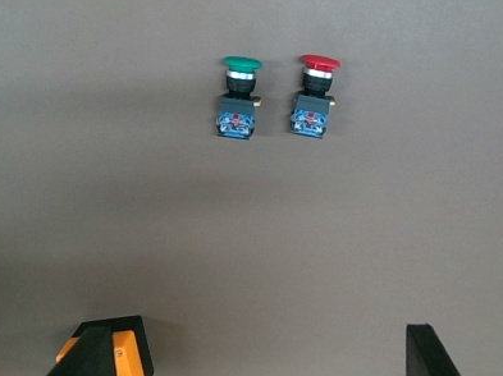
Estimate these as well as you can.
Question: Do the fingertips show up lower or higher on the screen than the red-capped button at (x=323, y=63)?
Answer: lower

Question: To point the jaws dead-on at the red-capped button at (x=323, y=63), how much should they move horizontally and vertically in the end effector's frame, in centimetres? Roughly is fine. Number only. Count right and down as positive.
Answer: 4, -11

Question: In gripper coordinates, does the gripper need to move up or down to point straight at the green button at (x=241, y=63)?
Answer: up

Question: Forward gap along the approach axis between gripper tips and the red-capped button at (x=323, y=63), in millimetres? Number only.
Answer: 324

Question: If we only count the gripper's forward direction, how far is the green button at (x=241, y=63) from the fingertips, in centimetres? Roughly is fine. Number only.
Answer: 33

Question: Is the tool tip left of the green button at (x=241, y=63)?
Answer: no

